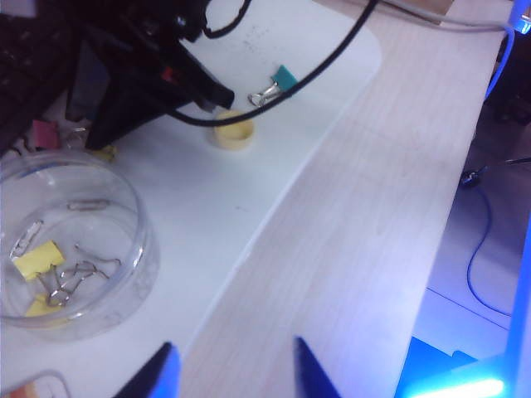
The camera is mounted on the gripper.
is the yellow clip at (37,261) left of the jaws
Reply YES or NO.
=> YES
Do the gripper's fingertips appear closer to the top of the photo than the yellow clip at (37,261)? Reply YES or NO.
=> NO.
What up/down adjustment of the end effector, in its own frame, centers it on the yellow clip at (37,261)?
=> Down: 7.9cm.
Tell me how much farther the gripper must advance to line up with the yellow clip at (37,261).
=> Roughly 13.4cm.
